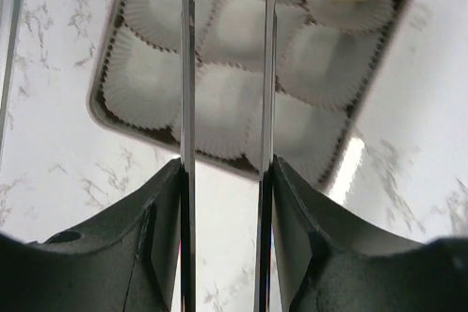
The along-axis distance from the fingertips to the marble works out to 9.7 centimeters.
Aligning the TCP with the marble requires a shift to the right.
